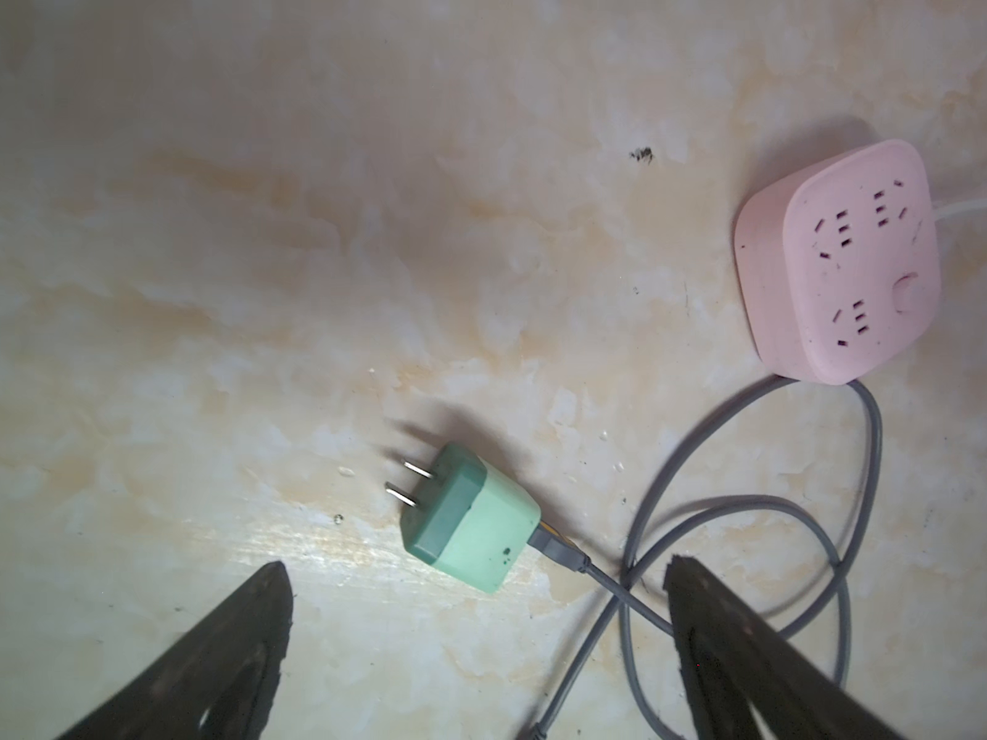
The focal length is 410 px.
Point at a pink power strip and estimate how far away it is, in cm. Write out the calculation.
Location: (836, 237)
Edges: (817, 164), (868, 371)
Span in the image = √((868 − 817)² + (371 − 164)²) = 213 px
Actual span ≈ 9.8 cm
Depth = focal length × actual span ÷ span in the image = 410 × 9.8 ÷ 213 = 18.9 cm
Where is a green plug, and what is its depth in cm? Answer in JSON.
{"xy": [470, 515], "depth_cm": 16.1}
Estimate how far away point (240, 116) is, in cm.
14.7
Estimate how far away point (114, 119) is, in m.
0.138
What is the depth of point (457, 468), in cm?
16.1
